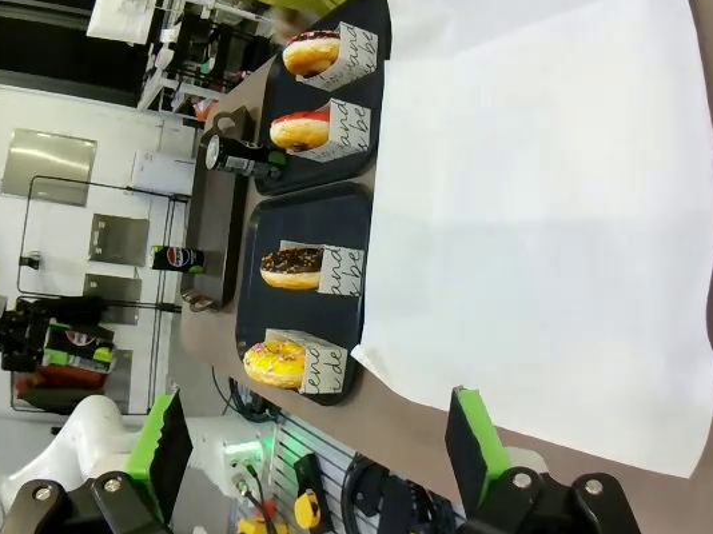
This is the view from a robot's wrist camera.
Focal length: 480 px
check: width of the donuts at <278, 363> < 4.3 centimetres? True or false? False.
Give a pixel on any trays, and its distance along the optical axis in cm. <291, 317>, 66.5 centimetres
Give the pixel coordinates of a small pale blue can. Can't see any small pale blue can.
